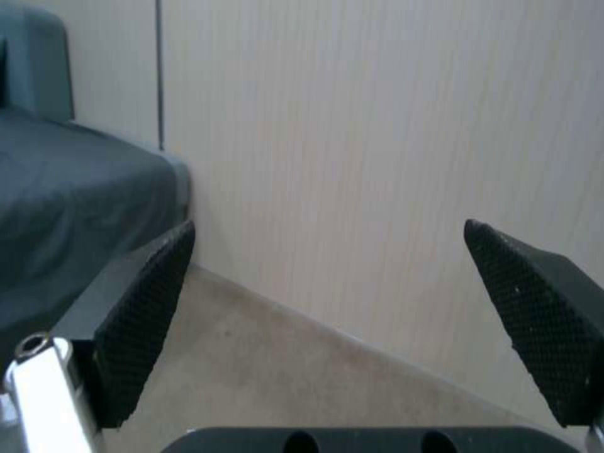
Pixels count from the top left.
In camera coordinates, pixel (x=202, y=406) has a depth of 632 millimetres.
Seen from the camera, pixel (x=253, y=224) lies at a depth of 927 millimetres.
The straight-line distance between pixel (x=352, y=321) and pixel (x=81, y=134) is 926 millimetres.
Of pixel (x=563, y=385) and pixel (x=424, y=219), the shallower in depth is pixel (x=563, y=385).
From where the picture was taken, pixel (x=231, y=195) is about 932 millimetres away.
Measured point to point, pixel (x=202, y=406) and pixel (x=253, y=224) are 415 millimetres apart.
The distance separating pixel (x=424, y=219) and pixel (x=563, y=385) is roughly 679 millimetres.
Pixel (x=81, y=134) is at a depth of 940 millimetres.
